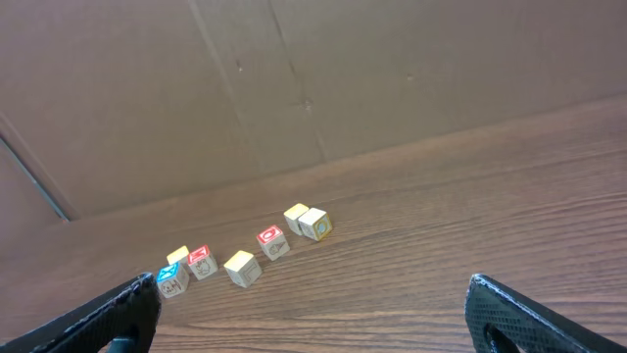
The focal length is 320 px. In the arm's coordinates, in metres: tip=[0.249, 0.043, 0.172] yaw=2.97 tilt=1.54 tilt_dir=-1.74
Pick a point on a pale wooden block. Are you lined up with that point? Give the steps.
Pale wooden block: pixel (242, 266)
Going straight down, the gripper lands: below the image
Offset right in the image: about -0.145 m
Offset up in the image: about 0.230 m
Image right, in the arm's axes = (cos(yaw), sin(yaw)) = (cos(2.97), sin(2.97)) = (-0.985, 0.171)
Image up, in the arm's axes = (-sin(yaw), cos(yaw)) = (-0.171, -0.985)
Move = offset right * image right + offset up * image up = -0.145 * (-0.985, 0.171) + 0.230 * (-0.171, -0.985) = (0.103, -0.251) m
Target = tip + move = (0.249, 0.043) + (0.103, -0.251) = (0.352, -0.208) m
Length of the move = sqrt(0.103^2 + (-0.251)^2) = 0.271 m
Lined up (within 0.02 m)? 0.271 >= 0.02, so no
